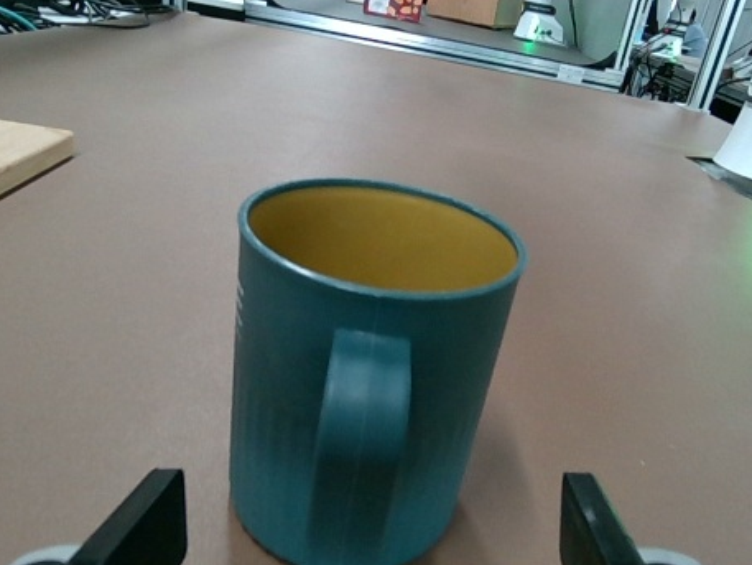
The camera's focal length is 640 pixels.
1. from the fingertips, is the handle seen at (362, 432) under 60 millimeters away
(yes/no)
Yes.
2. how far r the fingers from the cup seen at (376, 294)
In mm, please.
57
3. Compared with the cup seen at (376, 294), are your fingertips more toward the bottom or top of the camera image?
Bottom.
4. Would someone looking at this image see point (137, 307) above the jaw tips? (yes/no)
Yes.
